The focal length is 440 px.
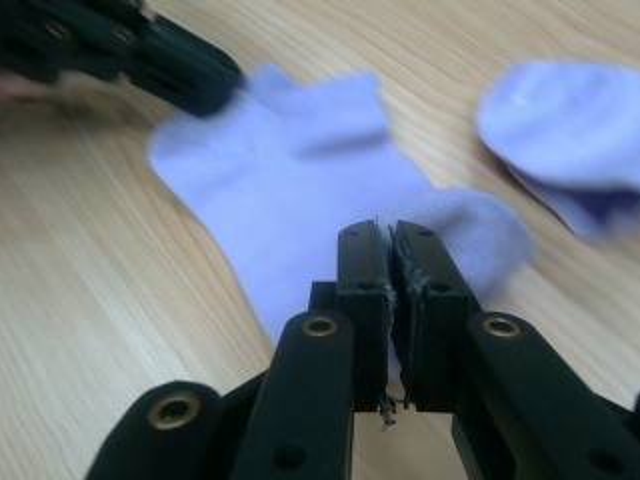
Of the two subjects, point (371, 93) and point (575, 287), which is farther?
point (371, 93)

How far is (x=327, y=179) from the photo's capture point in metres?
0.173

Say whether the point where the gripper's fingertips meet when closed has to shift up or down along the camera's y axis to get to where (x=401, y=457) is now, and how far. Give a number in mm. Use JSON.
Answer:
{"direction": "down", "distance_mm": 59}

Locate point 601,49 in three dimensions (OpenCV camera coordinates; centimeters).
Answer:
(13.2, -9.0, 19.7)

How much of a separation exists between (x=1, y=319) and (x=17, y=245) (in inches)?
1.21

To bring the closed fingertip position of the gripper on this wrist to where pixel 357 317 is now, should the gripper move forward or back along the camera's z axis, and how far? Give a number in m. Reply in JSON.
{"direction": "back", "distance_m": 0.036}

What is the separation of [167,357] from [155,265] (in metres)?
0.036

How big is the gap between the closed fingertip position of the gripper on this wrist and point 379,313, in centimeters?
3.7

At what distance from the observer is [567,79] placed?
0.180 metres

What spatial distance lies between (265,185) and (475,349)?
0.408ft

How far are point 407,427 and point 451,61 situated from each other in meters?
0.162

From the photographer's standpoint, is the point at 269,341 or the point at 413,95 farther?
the point at 413,95

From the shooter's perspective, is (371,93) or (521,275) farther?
(371,93)

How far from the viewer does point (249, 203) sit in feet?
0.563

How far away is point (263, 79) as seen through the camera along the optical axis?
7.75 inches

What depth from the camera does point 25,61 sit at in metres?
0.150

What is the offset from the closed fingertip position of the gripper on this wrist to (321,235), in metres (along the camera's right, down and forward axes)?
(-0.014, -0.008, 0.051)

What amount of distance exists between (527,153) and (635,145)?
3.9 cm

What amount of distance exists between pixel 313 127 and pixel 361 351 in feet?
0.395

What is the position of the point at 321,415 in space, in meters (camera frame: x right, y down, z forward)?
(0.000, 0.021, 0.053)

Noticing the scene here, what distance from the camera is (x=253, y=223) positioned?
6.61 inches

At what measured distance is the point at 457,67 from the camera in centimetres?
19.9

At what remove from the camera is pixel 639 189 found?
14.4cm

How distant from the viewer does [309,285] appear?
152 millimetres

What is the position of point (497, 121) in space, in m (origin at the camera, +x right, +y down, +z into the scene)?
(0.074, -0.049, 0.176)
